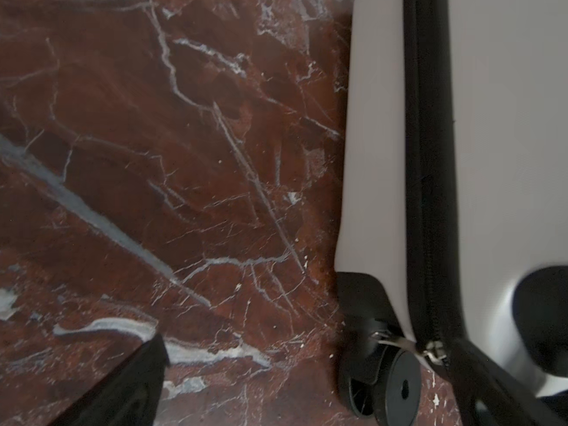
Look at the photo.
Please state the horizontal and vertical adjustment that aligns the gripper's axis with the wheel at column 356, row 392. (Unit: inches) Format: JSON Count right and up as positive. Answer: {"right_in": 1.6, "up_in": -5.7}
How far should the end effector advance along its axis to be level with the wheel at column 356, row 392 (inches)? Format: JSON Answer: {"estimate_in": 3.0}
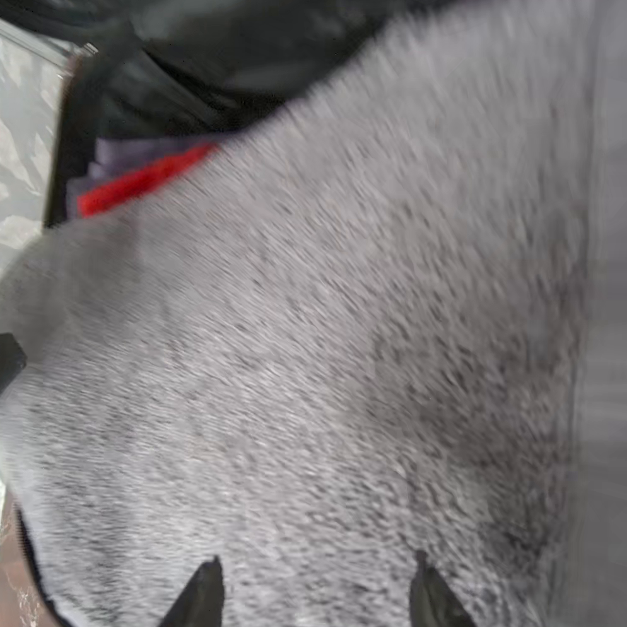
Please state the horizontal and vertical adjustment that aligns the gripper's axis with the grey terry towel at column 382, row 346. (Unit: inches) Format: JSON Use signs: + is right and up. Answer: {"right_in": 1.0, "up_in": 1.0}
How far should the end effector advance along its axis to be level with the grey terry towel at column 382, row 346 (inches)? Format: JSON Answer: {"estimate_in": 2.3}
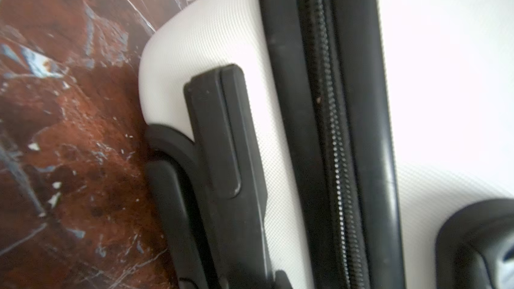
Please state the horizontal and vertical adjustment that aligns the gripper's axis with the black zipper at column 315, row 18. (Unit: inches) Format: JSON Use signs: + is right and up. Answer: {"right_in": 0.8, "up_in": 3.9}
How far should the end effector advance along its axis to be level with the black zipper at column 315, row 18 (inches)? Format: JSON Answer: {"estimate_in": 0.7}
